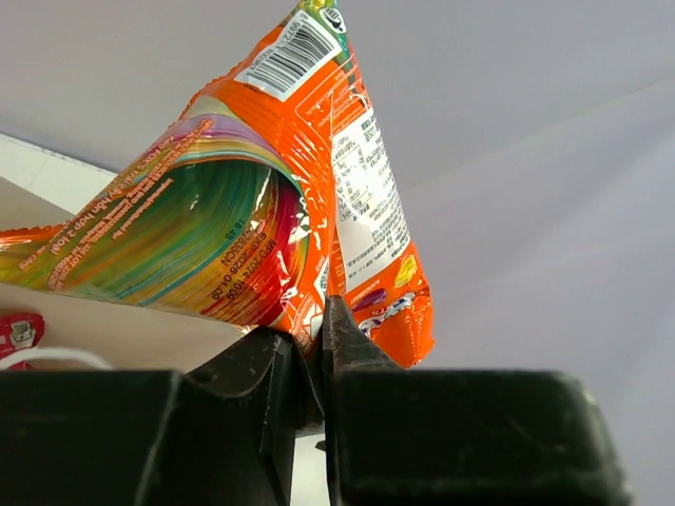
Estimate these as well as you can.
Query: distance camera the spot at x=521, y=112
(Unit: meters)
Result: 0.713m
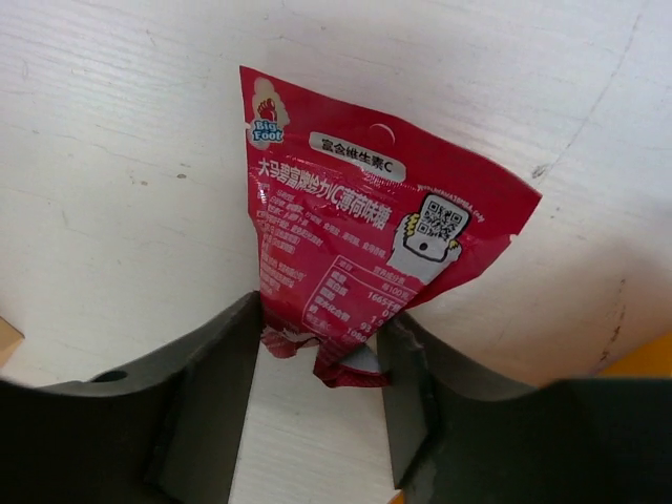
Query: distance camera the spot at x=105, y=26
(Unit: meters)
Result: 0.135m
